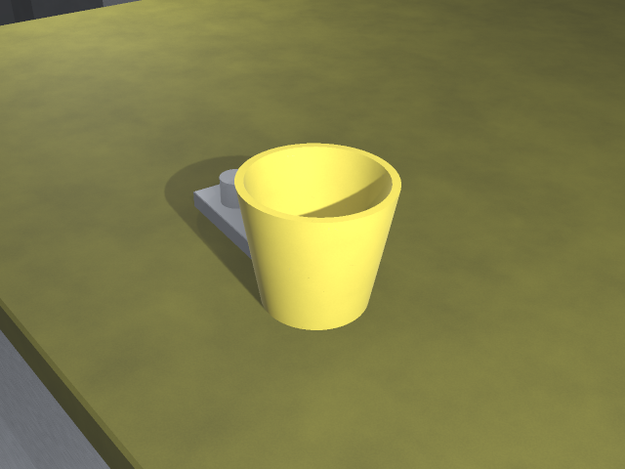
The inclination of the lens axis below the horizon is 33°.
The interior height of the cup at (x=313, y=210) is 69 millimeters.
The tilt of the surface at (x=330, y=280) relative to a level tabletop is 81°.
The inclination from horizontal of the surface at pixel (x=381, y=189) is 81°.
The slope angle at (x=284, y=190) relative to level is 81°.
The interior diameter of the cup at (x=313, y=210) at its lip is 75 millimeters.
